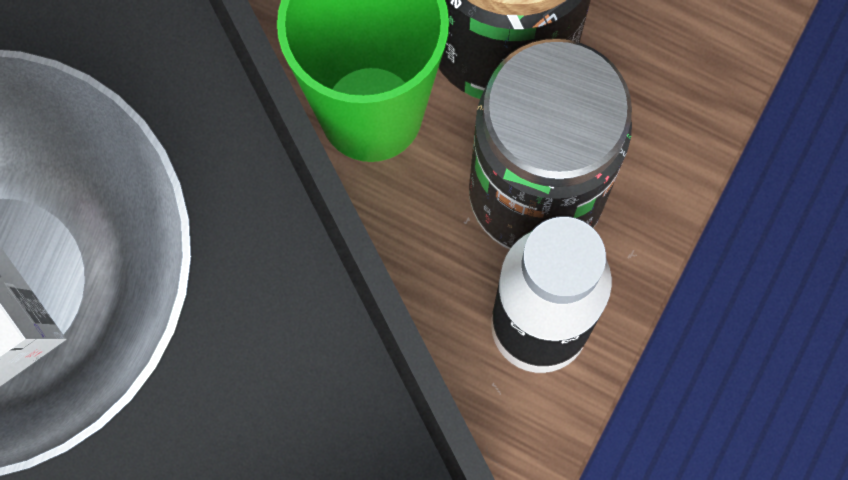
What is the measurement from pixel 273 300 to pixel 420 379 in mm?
108

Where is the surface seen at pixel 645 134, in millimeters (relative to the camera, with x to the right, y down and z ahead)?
(101, -48, 690)

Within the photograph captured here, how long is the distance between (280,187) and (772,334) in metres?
0.816

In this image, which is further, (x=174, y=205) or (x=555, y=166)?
(x=174, y=205)

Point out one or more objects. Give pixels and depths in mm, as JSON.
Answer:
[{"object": "cup", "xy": [364, 66], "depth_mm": 692}, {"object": "jar", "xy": [548, 138], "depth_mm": 570}]

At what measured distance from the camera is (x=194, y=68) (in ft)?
2.279

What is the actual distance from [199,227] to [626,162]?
0.641 feet

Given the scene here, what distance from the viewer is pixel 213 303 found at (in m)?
0.666

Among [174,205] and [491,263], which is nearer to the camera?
[174,205]

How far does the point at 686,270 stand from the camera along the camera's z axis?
4.613 ft

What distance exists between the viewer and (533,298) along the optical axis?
56.7 centimetres

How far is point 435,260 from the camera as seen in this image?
0.674m

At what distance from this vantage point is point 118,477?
645 millimetres

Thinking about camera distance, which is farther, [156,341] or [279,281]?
[279,281]

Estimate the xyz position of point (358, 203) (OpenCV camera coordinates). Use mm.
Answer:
(-30, -16, 681)

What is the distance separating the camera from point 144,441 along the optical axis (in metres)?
0.650

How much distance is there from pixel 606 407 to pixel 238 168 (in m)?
0.196

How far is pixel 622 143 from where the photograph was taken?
0.571 m
